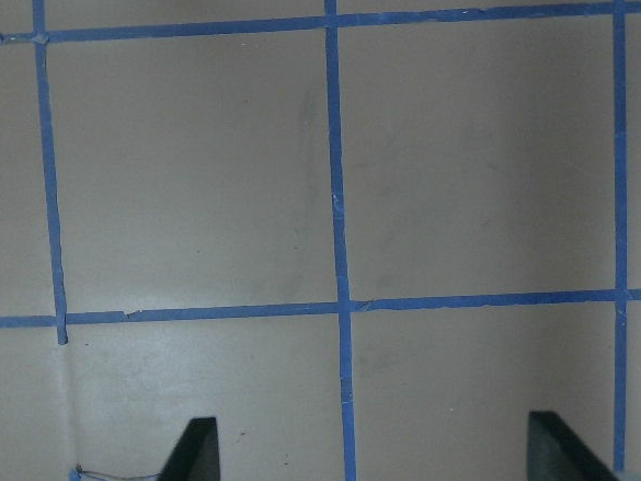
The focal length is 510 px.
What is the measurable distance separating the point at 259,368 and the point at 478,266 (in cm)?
21.0

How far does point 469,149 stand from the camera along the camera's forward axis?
42.6 cm

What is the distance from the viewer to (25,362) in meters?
0.45

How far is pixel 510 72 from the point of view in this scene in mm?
419

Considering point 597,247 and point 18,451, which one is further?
point 18,451

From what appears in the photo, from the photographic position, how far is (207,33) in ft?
1.39

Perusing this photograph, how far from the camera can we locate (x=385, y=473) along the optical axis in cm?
45.3

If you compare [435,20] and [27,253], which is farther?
[27,253]

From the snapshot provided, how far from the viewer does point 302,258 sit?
0.44 meters

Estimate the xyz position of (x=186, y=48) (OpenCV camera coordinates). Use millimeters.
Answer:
(-111, -159, 425)

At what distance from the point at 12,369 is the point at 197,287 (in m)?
0.18

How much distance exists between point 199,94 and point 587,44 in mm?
324

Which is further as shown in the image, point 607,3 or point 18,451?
point 18,451

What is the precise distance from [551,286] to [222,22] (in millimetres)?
355

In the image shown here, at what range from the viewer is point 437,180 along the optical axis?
42.9cm

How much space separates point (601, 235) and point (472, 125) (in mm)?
145

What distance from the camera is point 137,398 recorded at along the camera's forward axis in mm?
454

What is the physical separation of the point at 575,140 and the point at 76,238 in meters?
0.43

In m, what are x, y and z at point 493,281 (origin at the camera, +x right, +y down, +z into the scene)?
(0.149, 0.035, 0.435)

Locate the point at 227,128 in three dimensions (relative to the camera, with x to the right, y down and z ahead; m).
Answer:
(-0.078, -0.094, 0.430)

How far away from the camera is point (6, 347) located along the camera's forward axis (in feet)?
1.49
